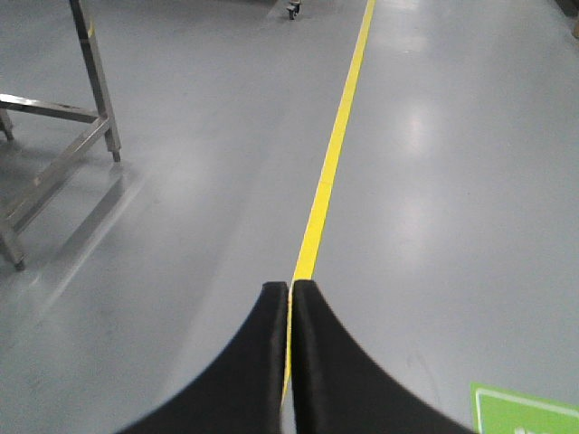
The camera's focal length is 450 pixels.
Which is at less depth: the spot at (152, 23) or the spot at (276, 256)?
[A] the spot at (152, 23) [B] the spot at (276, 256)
[B]
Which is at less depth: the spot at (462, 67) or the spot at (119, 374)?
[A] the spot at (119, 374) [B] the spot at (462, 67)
[A]
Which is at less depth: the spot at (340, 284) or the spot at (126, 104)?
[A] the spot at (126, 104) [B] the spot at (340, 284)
[B]
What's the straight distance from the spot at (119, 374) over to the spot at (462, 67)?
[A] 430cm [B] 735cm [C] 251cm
[C]
